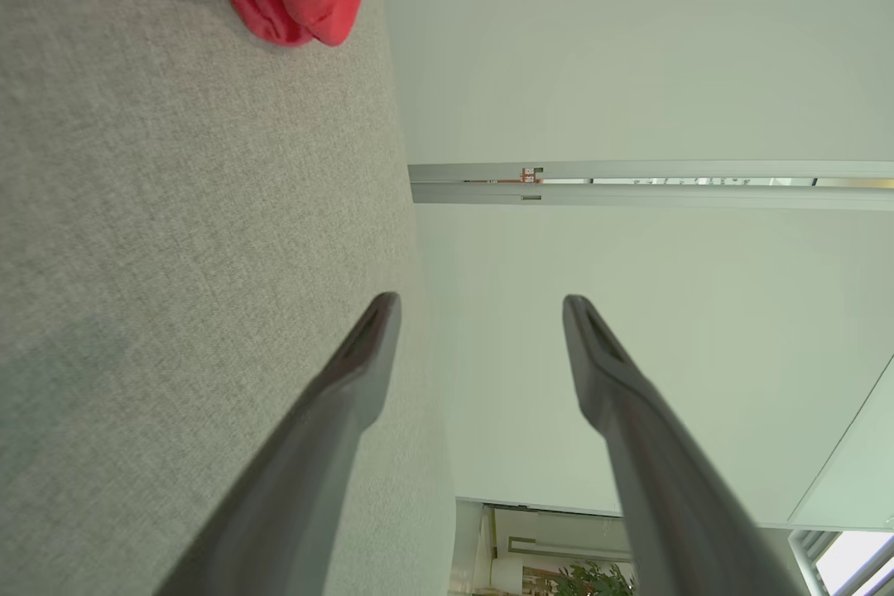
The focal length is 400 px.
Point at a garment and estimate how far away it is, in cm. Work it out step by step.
Location: (283, 21)
Edges: (245, 23), (353, 23)
Apparent span = 353 - 245 = 108 px
Real span ≈ 4.4 cm
Distance from the camera = focal length × real span / apparent span = 400 × 4.4 / 108 = 16.3 cm
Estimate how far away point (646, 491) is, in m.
0.062
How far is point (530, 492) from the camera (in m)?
1.140
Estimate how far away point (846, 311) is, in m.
0.719
